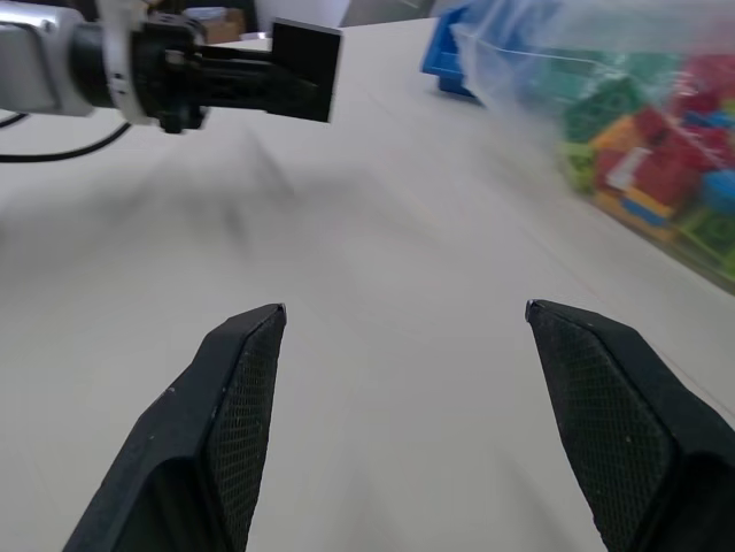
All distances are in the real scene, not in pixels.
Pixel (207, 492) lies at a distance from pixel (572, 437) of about 6 cm.
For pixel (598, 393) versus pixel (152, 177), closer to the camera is pixel (598, 393).
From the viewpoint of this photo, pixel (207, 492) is 6 cm away.
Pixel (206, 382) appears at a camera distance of 7 cm.
